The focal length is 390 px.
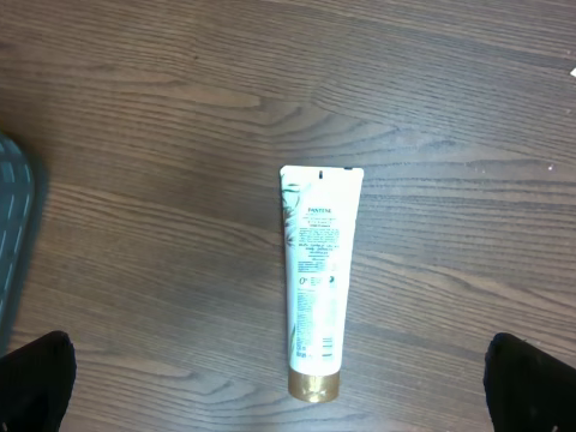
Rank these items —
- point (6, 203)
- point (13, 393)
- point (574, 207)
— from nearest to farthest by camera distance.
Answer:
1. point (13, 393)
2. point (6, 203)
3. point (574, 207)

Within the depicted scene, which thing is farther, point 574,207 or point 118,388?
point 118,388

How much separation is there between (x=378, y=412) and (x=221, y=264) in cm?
22.0

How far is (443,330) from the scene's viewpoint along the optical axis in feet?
1.272

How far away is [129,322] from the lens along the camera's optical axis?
0.400 meters

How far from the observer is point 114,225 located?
390 millimetres

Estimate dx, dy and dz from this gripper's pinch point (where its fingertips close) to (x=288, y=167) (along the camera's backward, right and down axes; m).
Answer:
(-0.280, 0.004, -0.081)

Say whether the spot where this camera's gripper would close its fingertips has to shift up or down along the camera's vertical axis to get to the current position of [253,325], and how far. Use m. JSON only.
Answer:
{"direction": "down", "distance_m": 0.077}

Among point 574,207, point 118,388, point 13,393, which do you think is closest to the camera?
point 13,393

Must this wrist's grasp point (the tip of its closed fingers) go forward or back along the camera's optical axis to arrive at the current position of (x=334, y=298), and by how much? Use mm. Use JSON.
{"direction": "forward", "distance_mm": 259}

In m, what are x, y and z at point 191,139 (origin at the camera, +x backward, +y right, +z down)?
(-0.379, -0.095, -0.075)

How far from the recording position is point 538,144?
0.368m

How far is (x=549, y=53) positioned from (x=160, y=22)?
1.191 feet

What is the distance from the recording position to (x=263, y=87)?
1.220 feet

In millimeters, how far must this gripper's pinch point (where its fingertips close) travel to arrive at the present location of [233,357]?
328

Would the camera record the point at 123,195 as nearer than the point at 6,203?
No

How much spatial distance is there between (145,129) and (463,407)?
1.387 feet

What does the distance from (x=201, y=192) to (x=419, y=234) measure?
0.711 ft

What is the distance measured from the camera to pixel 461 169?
0.373m

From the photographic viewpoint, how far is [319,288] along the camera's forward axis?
1.153 feet

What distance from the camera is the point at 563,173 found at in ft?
1.213

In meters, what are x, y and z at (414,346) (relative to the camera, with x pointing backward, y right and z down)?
(-0.390, 0.126, 0.130)

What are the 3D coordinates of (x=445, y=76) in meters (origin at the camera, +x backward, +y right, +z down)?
(-0.365, 0.146, -0.130)

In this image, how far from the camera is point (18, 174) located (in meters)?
0.334

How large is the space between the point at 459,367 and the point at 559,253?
0.480ft

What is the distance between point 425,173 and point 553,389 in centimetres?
32.3

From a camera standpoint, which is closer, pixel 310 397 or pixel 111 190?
pixel 310 397
